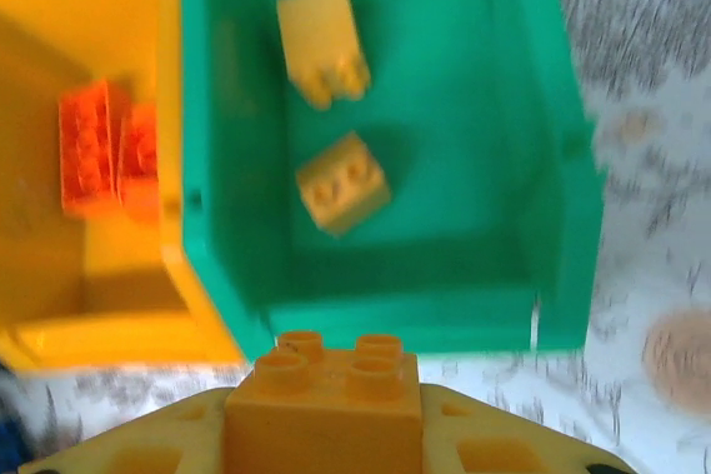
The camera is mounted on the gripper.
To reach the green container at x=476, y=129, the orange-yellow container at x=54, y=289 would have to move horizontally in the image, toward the right.
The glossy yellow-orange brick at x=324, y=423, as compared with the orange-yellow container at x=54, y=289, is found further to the right in the image.
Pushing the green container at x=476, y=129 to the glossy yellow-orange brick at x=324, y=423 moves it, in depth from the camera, closer
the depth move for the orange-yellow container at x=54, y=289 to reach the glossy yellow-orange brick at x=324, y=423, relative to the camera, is closer
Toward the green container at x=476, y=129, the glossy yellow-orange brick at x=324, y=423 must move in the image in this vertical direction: up.
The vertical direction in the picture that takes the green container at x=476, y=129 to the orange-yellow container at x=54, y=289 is down.
